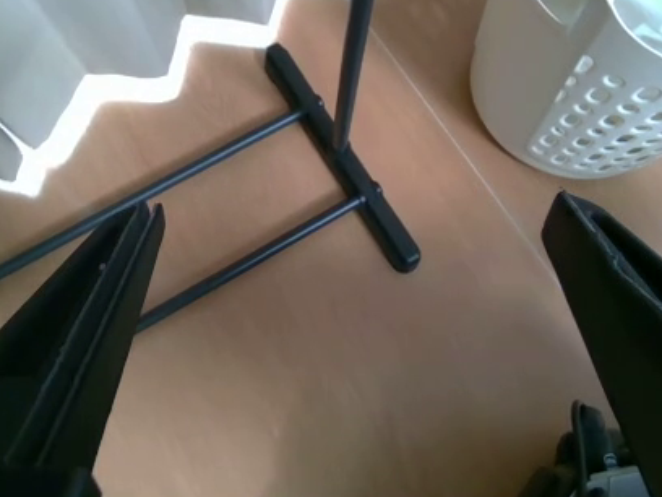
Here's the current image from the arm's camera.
Looking through the camera, the surface at (322, 153) is about 81 cm away.
Between the surface at (656, 109) and the surface at (68, 111), the one that comes first in depth is the surface at (656, 109).
The surface at (15, 83) lies at roughly 66 cm from the camera.
The 3D distance between the surface at (253, 98) and the surface at (68, 111) comes to 29 cm.
